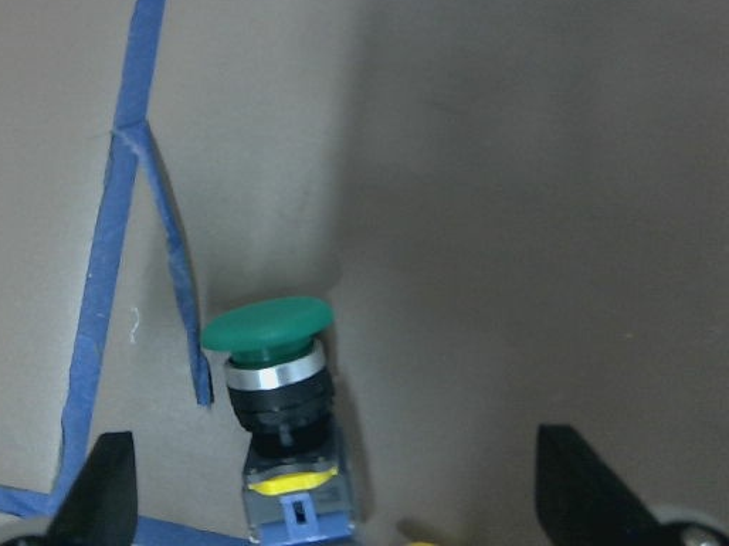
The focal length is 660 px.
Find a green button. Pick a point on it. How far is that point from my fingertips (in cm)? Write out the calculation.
Where the fingertips would meet: at (330, 444), depth ≈ 16.0 cm
Green button: at (270, 332), depth ≈ 17.5 cm
Forward = object depth − fingertip depth = 17.5 − 16.0 = 1.5 cm
Right of the fingertips ≈ -1.5 cm
Down from the fingertips ≈ -2.4 cm
Distance = √(forward² + right² + down²) = √(1.5² + (-1.5)² + (-2.4)²) = 3.2 cm
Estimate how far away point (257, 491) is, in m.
0.174
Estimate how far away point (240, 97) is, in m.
0.207
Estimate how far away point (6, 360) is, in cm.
21.5
